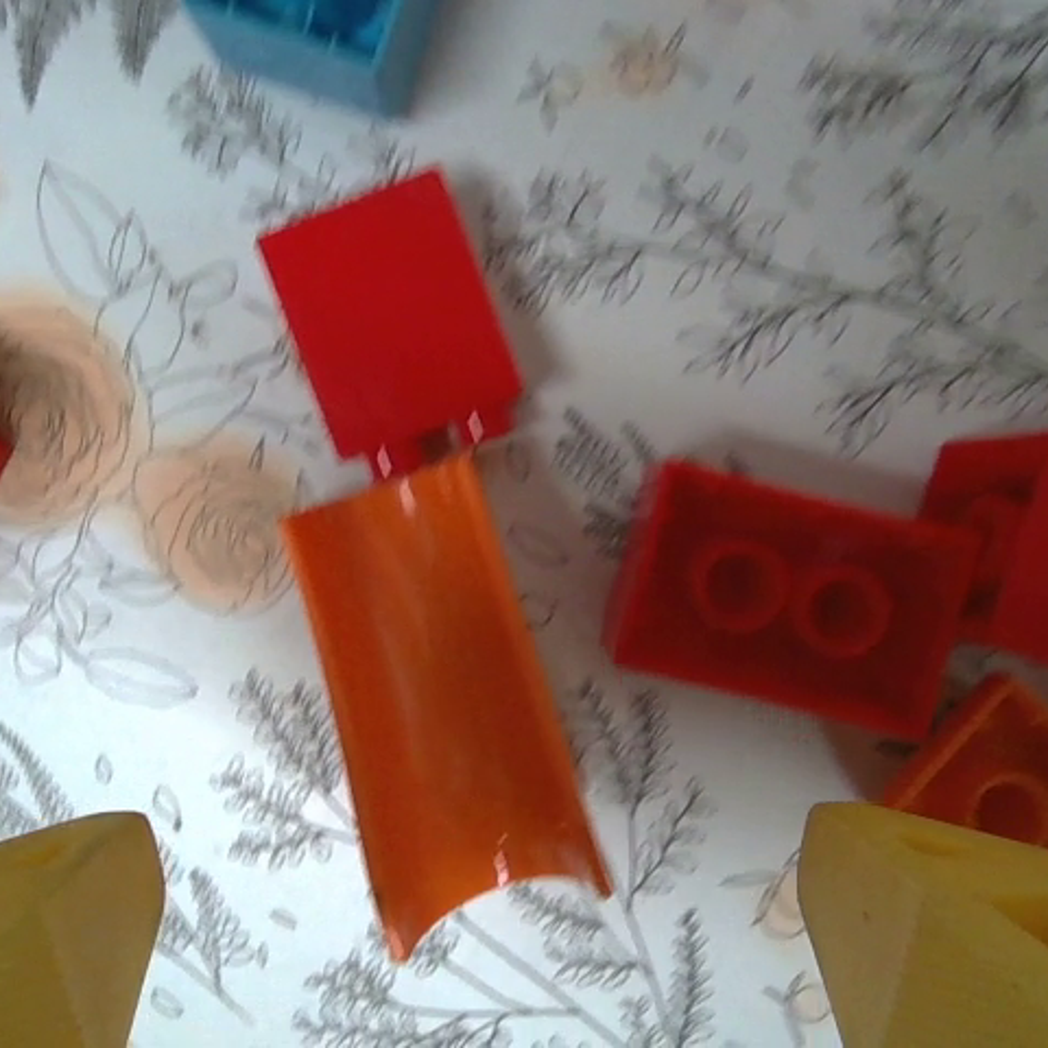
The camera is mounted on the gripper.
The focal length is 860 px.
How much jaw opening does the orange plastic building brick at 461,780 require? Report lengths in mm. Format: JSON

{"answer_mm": 32}

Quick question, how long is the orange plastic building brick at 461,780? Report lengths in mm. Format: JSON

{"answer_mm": 62}

